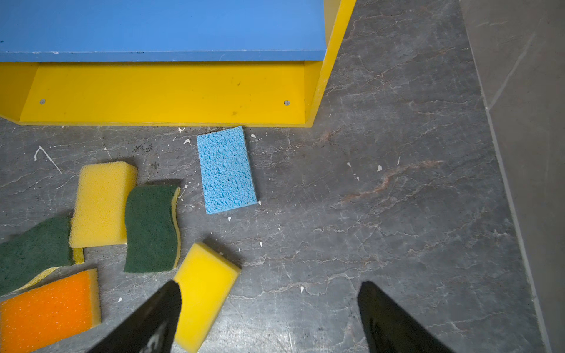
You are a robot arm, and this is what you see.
Operator: Should a hand pushing the plain yellow rectangular foam sponge at [207, 275] toward the gripper rest on its right side, camera's view?
Robot: no
Operator: If the picture were flipped upside down, would the light blue sponge at [228, 186] be above the plain yellow rectangular foam sponge at [207, 275]?
Robot: no
Operator: Suppose the blue board at [59, 31] gets bumped leftward in the photo. Does that move it toward the centre?
Robot: no
